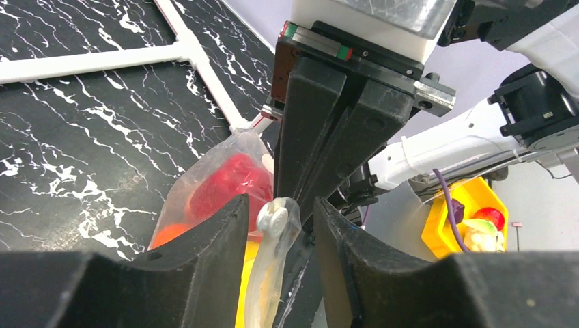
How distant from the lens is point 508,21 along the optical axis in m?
0.163

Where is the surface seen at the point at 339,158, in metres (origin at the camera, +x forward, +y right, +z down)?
(0.143, 0.026, -0.004)

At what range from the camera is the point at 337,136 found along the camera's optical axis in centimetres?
13.4

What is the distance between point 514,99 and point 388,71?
13.19 inches

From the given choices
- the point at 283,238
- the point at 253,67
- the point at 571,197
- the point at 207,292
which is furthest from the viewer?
the point at 571,197

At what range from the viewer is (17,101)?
37.5 cm

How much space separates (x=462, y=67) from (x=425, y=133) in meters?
0.276

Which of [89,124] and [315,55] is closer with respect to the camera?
[315,55]

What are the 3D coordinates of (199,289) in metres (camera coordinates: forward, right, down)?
(0.063, -0.018, 0.026)

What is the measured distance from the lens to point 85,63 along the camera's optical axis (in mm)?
418

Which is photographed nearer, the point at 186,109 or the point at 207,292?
the point at 207,292

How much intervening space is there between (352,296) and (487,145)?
402 mm

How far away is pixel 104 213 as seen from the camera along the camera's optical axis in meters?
0.381

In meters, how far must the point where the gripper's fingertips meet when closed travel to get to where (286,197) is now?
0.012

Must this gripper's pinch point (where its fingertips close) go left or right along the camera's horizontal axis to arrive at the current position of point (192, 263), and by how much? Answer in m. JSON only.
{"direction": "left", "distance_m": 0.018}

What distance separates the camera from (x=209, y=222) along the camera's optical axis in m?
0.103

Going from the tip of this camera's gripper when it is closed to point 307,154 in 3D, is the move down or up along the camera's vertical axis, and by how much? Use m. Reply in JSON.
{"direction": "up", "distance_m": 0.024}

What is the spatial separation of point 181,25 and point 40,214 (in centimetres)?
38.3

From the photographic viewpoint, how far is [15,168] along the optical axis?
34.8 cm

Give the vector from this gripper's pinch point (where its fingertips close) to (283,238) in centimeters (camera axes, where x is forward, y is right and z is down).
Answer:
(0.6, 0.2, 2.0)

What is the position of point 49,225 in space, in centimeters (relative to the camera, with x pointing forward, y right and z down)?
(34.5, -27.8, 6.9)

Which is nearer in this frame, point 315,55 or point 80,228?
point 315,55

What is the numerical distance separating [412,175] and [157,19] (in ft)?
1.746

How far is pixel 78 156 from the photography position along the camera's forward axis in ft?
1.278

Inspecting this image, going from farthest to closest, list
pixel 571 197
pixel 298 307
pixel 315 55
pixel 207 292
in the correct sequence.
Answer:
pixel 571 197, pixel 298 307, pixel 315 55, pixel 207 292

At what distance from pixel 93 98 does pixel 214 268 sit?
45.7 cm

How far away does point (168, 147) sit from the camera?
466 millimetres
